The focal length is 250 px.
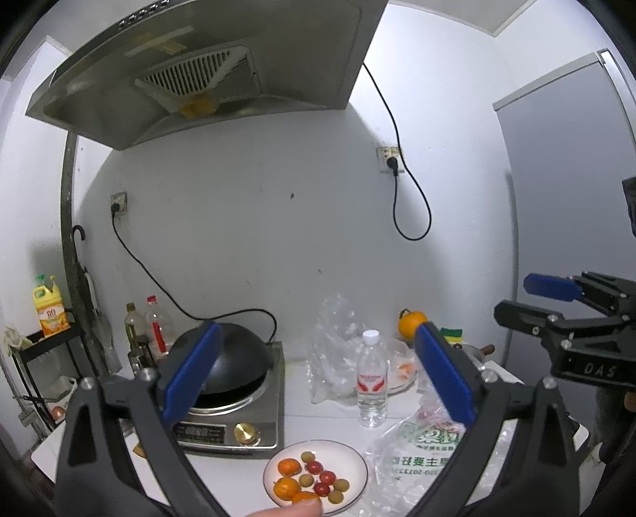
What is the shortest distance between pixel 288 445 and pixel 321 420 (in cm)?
10.5

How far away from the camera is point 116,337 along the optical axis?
725mm

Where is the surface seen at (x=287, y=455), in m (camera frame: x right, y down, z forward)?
(-0.054, 0.373, 0.342)

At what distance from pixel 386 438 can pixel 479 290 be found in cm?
70.9

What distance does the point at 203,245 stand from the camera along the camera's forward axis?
0.729 meters

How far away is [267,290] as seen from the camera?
75.4 centimetres

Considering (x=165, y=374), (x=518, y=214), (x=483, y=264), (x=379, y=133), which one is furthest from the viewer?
(x=483, y=264)

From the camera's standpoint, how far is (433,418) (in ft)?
1.183

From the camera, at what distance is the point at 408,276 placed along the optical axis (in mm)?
773

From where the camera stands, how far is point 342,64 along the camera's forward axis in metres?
0.457

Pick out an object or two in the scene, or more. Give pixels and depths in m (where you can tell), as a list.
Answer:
- white plate (359,469)
- yellow detergent jug (49,308)
- worktop (306,401): 0.548 m
- dark rack (51,342)
- induction cooker (234,421): 0.382 m

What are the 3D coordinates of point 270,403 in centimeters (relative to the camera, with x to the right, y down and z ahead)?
(-9.6, 31.0, 44.5)

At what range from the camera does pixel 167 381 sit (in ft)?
0.219

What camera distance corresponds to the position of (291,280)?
2.477 feet

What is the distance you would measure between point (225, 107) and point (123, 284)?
746mm

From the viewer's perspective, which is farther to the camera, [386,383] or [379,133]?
[379,133]

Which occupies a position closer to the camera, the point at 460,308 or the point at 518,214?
the point at 518,214

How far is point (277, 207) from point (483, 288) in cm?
83.5
